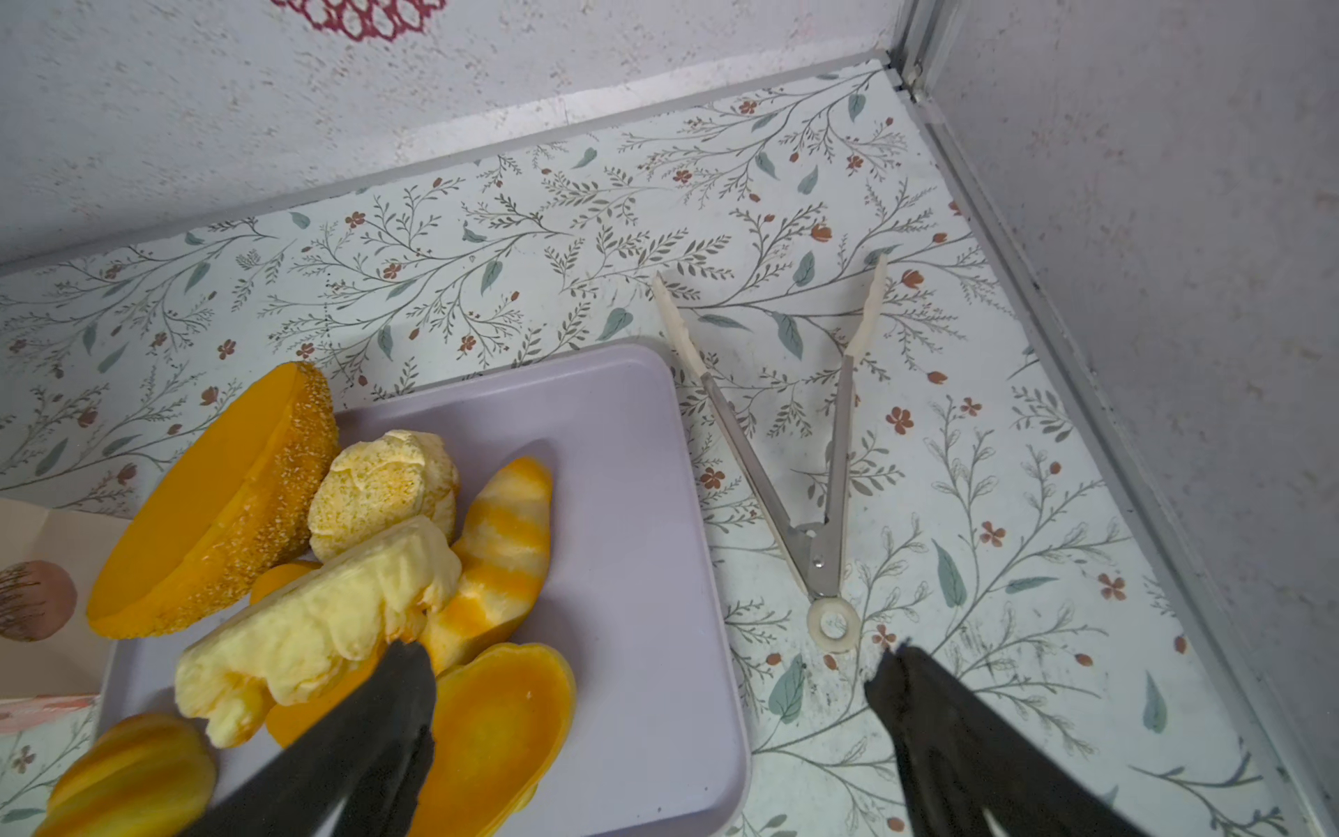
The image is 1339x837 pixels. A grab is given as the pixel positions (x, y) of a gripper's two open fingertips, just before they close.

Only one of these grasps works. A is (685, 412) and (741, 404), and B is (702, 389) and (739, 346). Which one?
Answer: A

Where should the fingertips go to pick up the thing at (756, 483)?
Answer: [[805, 432], [865, 426]]

